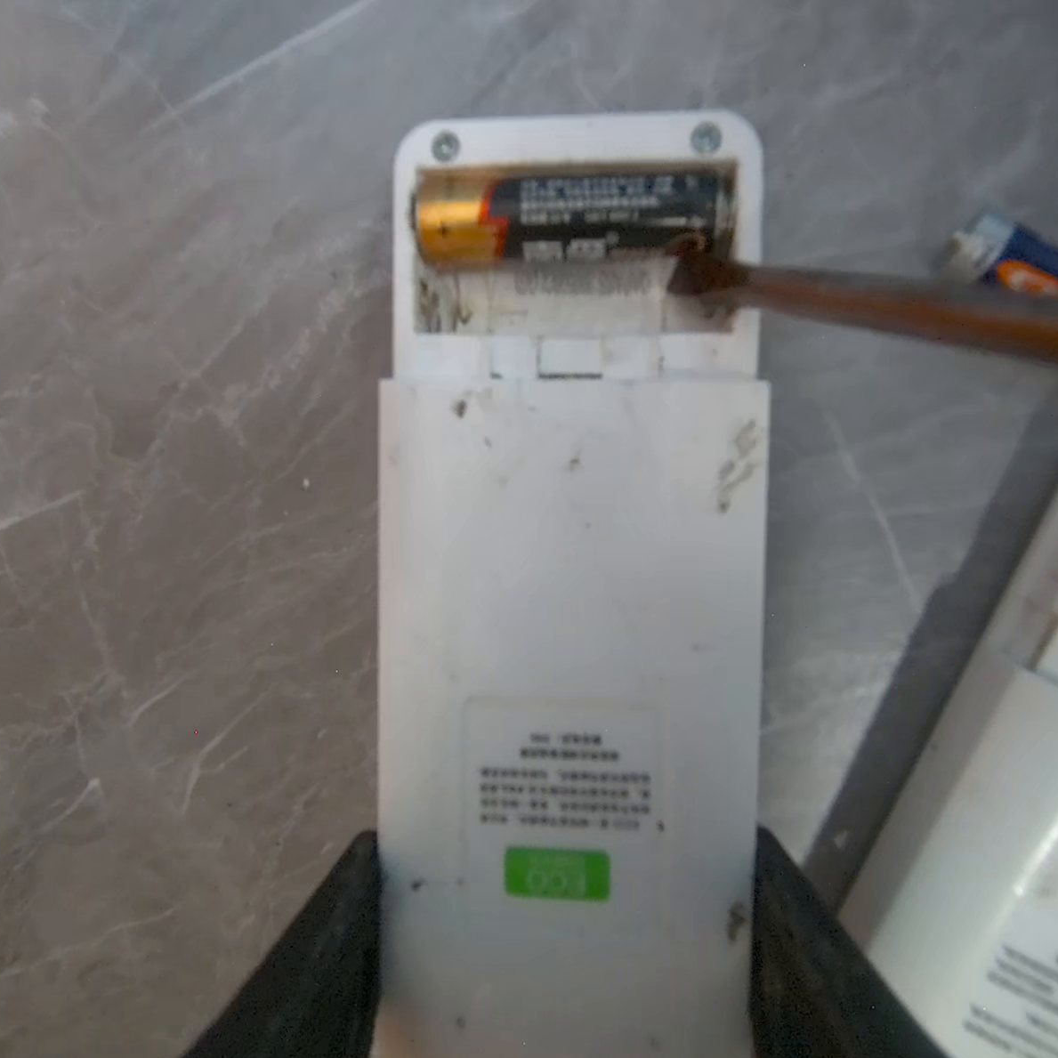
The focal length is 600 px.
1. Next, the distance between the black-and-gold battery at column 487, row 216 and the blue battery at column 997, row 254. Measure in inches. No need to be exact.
3 inches.
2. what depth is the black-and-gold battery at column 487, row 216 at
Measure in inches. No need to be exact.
3 inches.
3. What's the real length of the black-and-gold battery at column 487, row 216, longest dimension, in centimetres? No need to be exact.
5 centimetres.
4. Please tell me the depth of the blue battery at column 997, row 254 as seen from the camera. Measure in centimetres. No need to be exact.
8 centimetres.
